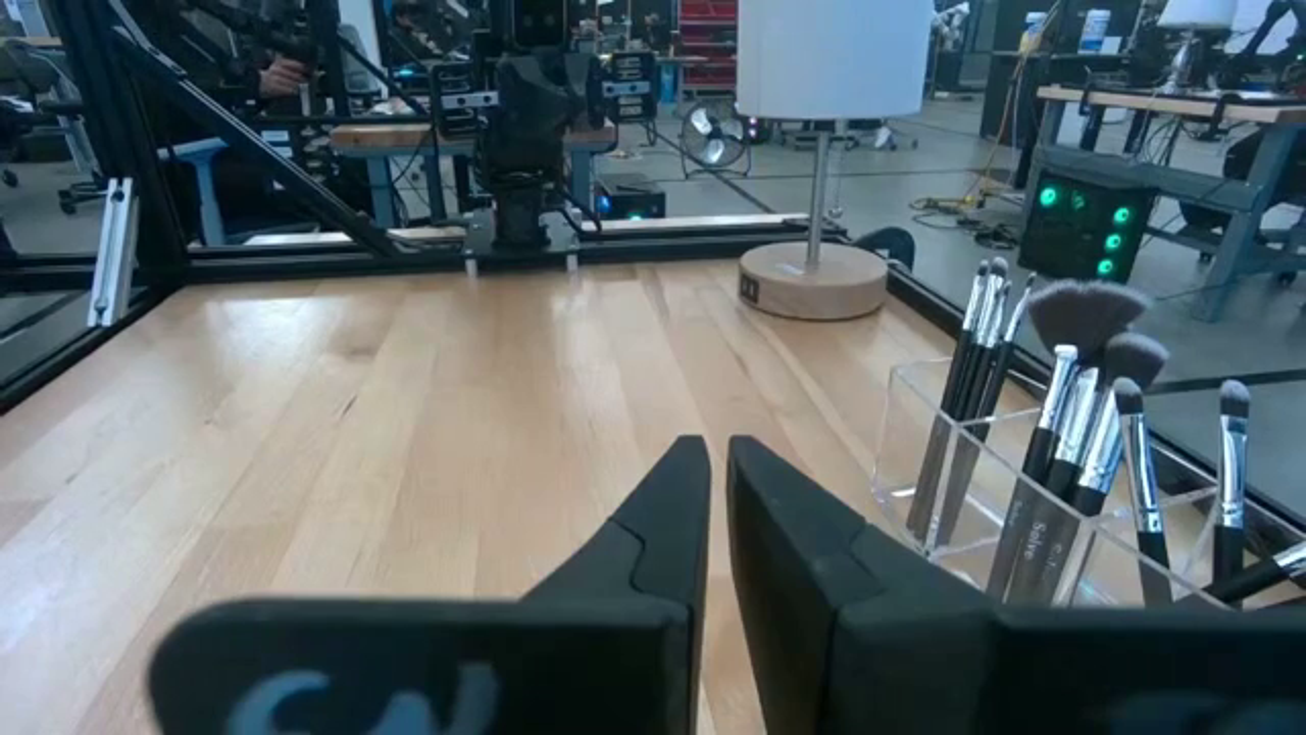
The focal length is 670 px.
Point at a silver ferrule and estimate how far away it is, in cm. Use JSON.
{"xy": [1231, 425], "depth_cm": 24.5}
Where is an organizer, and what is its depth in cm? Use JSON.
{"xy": [949, 529], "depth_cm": 30.0}
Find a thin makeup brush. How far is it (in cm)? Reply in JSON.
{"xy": [1135, 356], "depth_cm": 27.6}
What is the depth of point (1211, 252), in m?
2.74
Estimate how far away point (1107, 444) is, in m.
0.27
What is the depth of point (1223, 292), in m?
2.67
